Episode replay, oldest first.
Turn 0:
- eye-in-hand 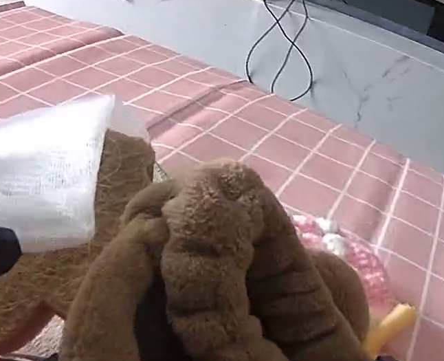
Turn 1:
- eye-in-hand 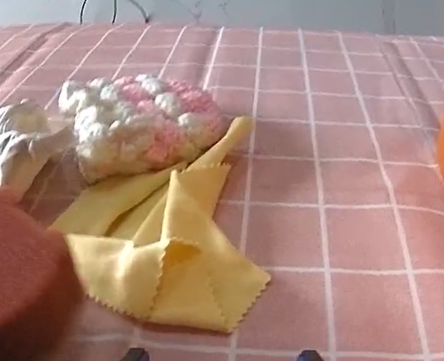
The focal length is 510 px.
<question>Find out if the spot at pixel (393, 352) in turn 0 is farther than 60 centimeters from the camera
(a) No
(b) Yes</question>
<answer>(a) No</answer>
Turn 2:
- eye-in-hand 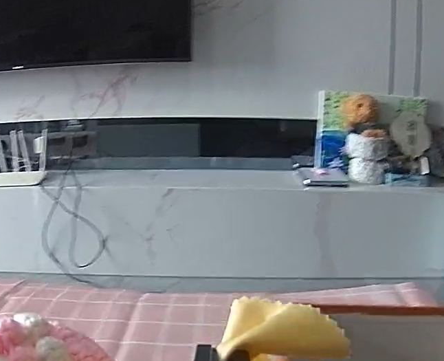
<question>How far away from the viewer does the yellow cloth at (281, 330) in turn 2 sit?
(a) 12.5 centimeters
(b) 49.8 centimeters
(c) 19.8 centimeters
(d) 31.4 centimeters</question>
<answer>(a) 12.5 centimeters</answer>
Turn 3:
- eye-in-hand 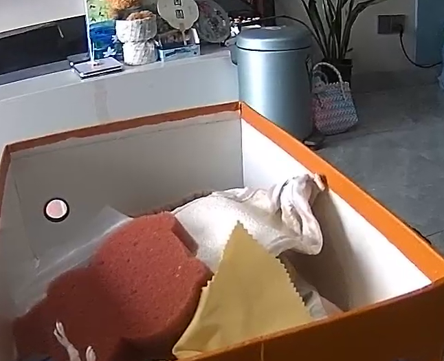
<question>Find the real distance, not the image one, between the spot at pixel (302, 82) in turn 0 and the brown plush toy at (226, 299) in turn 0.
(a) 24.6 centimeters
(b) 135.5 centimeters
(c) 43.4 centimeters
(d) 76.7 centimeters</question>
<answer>(b) 135.5 centimeters</answer>
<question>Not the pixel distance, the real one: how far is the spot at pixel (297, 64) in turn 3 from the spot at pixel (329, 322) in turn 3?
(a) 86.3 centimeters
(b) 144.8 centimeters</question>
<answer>(b) 144.8 centimeters</answer>
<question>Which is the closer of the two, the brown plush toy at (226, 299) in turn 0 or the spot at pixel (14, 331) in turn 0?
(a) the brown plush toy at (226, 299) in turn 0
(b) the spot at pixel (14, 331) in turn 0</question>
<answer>(a) the brown plush toy at (226, 299) in turn 0</answer>
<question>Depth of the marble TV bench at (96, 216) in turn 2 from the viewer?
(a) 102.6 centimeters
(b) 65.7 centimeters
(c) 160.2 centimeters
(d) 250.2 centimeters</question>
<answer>(c) 160.2 centimeters</answer>
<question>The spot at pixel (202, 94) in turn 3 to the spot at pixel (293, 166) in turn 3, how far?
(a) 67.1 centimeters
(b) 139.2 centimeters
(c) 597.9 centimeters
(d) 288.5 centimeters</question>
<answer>(b) 139.2 centimeters</answer>
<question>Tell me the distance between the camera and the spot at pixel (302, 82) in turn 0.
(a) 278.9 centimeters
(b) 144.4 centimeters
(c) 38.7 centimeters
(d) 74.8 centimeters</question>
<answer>(b) 144.4 centimeters</answer>
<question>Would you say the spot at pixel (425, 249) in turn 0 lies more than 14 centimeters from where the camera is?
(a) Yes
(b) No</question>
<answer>(a) Yes</answer>
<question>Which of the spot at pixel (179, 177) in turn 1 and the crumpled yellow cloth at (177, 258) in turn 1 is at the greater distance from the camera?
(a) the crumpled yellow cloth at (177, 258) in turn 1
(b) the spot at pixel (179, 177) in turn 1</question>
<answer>(b) the spot at pixel (179, 177) in turn 1</answer>
